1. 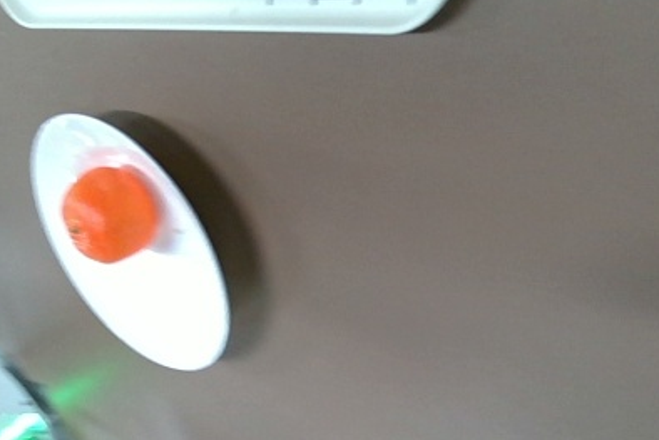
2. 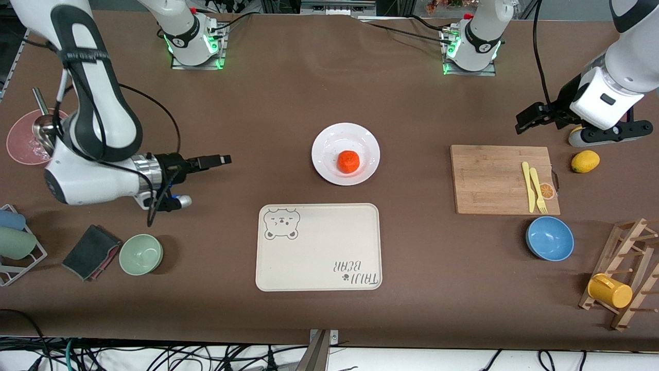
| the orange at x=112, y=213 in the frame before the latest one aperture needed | 7.2 centimetres |
